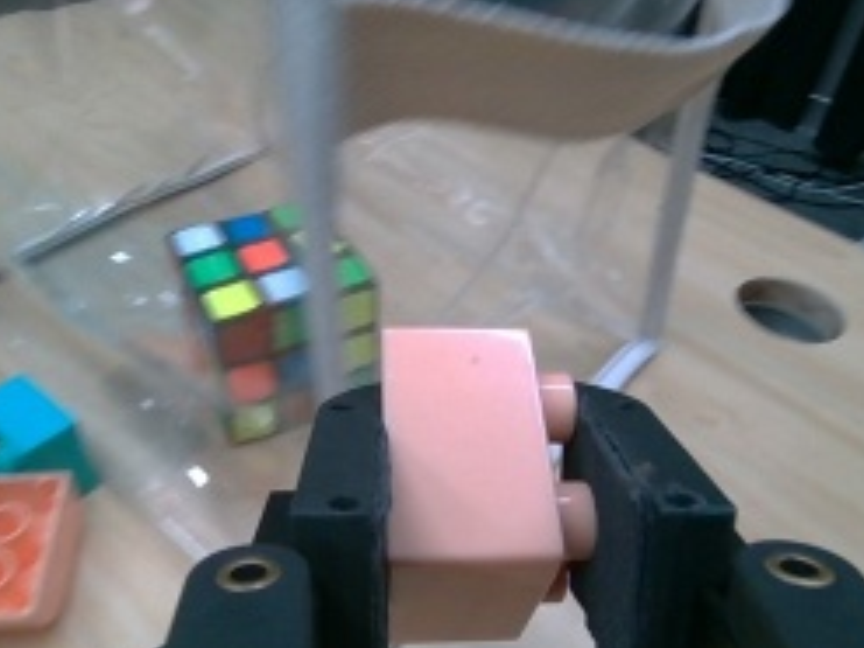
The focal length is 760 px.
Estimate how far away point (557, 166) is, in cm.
43.9
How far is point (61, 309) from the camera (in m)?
0.319
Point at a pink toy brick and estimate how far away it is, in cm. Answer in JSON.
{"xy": [487, 527], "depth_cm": 8.8}
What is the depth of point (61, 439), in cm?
23.2
